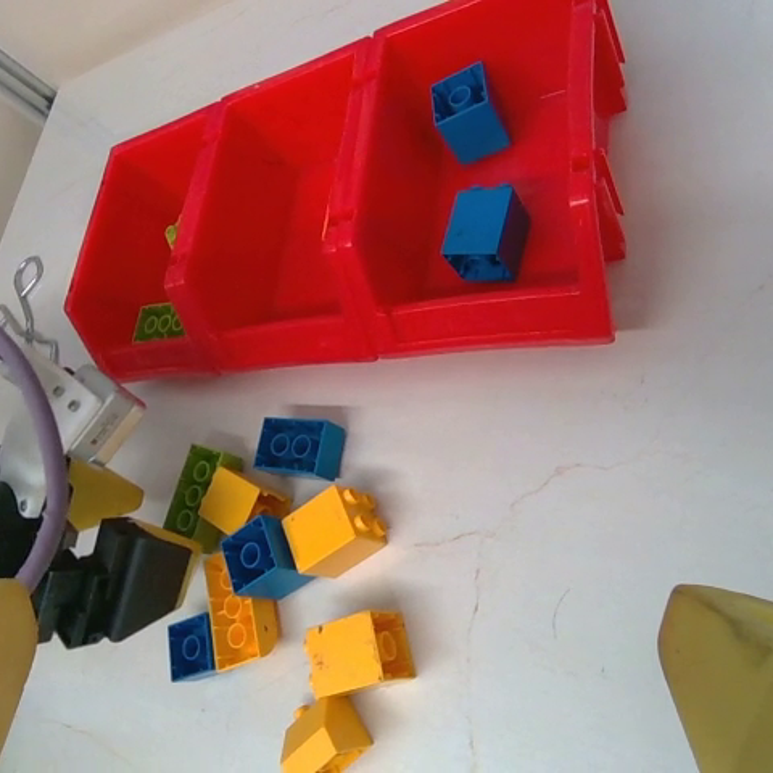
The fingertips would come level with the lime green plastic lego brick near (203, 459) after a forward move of 27.7 centimetres.
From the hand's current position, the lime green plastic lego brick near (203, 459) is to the left.
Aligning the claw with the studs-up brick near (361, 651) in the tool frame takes 0.8 centimetres right and 16.6 centimetres down.
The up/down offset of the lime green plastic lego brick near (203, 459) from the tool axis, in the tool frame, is 15.5 centimetres down.
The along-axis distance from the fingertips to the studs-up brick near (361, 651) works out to 13.5 centimetres.
